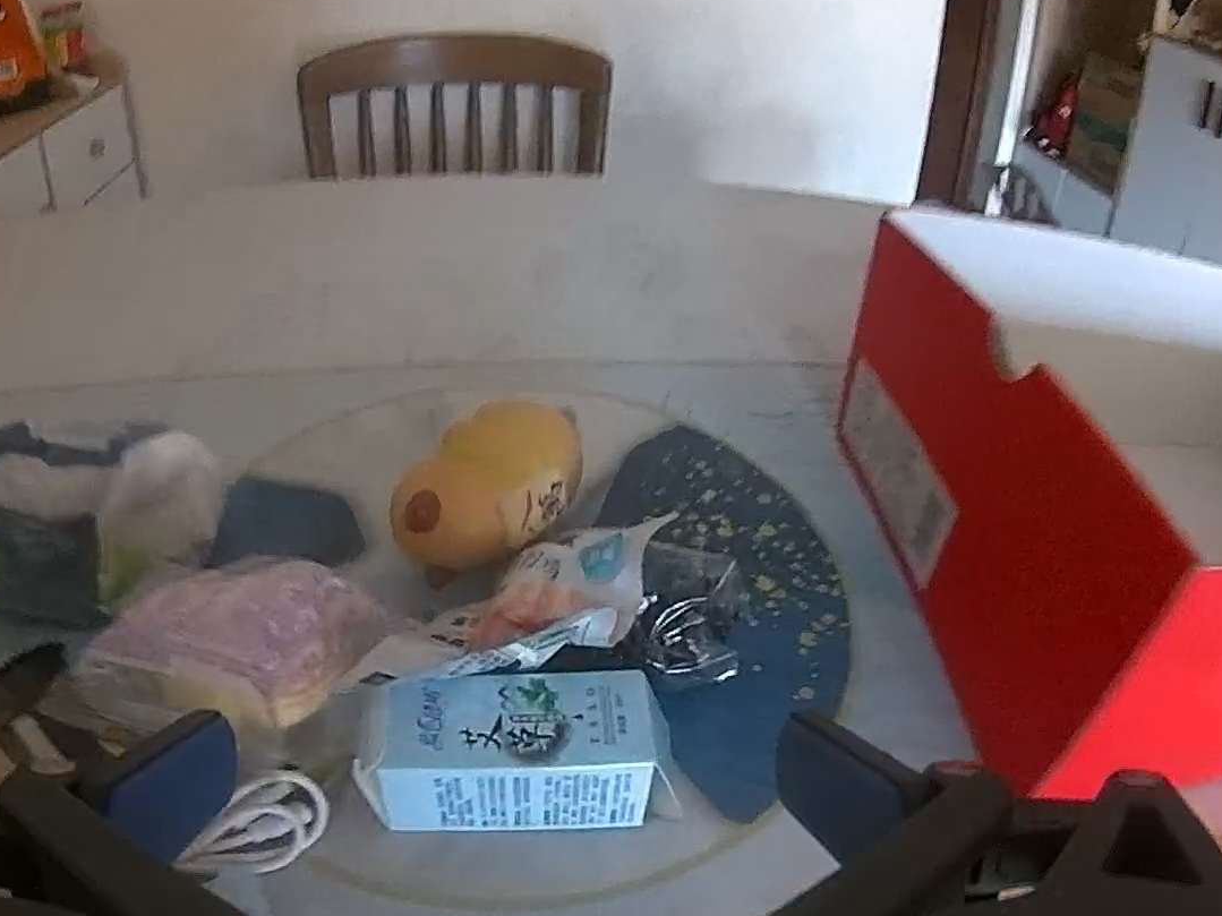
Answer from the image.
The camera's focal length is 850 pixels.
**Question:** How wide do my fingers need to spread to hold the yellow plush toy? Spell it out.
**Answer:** Forty-five millimetres

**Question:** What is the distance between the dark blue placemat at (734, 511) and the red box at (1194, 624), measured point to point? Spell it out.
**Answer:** One hundred eighty-seven millimetres

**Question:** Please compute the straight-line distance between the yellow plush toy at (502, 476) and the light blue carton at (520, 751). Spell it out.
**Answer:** Ninety-six millimetres

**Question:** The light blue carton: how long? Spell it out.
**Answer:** Seventy-eight millimetres

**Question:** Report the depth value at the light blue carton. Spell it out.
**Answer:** One hundred ninety-nine millimetres

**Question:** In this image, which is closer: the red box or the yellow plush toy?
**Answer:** The red box

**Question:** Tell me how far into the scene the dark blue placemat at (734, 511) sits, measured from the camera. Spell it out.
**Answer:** Three hundred eighteen millimetres

